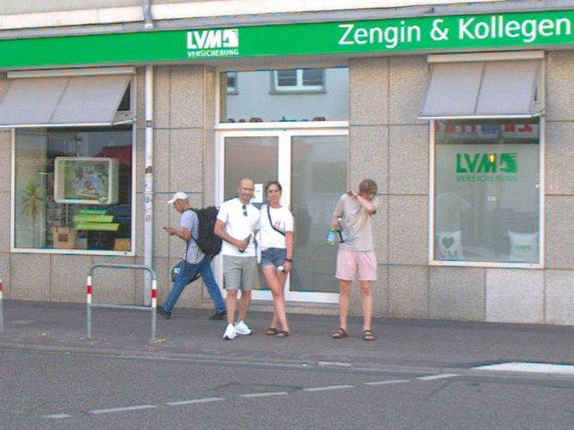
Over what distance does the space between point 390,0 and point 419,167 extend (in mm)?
2118

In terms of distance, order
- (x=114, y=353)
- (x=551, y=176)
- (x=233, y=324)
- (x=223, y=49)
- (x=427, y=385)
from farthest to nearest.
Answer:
(x=223, y=49), (x=551, y=176), (x=233, y=324), (x=114, y=353), (x=427, y=385)

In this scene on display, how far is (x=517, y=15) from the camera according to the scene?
15.6 metres

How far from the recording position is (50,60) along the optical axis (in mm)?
17791

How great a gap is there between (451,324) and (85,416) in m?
7.60

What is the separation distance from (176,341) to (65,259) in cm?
405

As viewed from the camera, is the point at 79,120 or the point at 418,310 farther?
the point at 79,120

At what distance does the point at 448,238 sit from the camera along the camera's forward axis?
16032 millimetres

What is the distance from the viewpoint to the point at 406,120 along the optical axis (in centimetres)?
1616

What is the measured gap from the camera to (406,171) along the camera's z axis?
53.0ft

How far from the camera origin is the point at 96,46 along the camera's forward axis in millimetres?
17520

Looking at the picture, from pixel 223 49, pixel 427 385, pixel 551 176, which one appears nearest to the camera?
pixel 427 385

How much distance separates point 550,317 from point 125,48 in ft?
22.1

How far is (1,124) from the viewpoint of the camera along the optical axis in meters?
18.0

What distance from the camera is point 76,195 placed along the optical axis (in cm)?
1886

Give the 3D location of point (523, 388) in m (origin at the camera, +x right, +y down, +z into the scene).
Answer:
(2.13, 1.49, 11.31)

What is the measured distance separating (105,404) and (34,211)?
9231 millimetres

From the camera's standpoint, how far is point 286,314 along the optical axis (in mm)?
14611

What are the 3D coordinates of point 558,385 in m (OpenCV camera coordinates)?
(2.48, 1.49, 11.49)

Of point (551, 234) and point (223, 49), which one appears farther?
point (223, 49)

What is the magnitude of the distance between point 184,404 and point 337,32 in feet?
23.4

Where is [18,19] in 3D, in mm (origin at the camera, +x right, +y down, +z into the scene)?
(-4044, -2802, 18569)

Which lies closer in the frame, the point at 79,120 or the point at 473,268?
the point at 473,268
